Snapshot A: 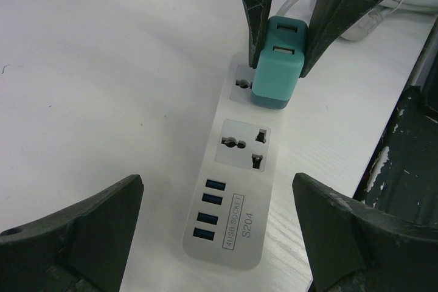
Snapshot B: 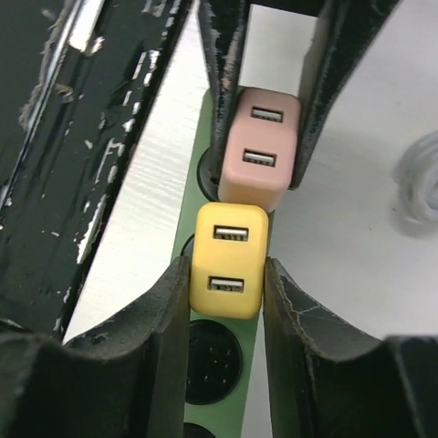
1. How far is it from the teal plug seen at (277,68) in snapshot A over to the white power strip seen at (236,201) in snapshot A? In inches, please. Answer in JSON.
{"result_in": 3.4}
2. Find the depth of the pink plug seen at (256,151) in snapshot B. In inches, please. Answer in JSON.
{"result_in": 5.7}
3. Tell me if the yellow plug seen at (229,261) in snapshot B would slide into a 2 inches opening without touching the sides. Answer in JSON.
{"result": true}
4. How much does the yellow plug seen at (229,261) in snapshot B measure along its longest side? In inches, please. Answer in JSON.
{"result_in": 1.5}
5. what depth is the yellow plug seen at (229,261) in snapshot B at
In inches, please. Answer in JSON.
{"result_in": 5.3}
